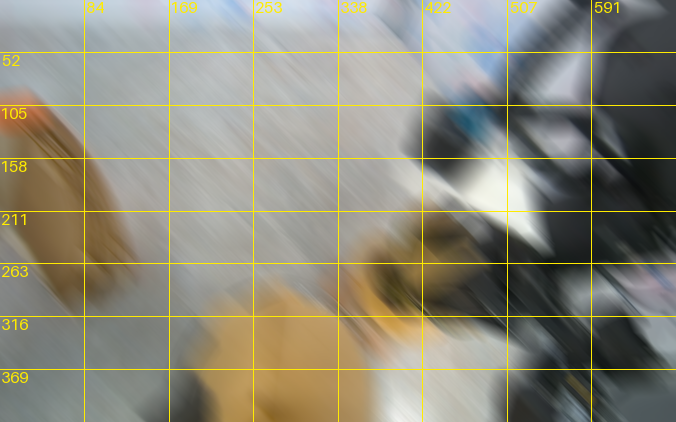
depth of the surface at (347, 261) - 42 cm.
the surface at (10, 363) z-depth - 26 cm.
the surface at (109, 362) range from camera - 28 cm.
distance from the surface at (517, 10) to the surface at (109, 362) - 86 cm.
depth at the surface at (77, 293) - 28 cm.
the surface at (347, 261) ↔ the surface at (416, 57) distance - 66 cm.
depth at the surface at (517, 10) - 63 cm.
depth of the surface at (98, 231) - 28 cm.
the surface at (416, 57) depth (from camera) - 84 cm.
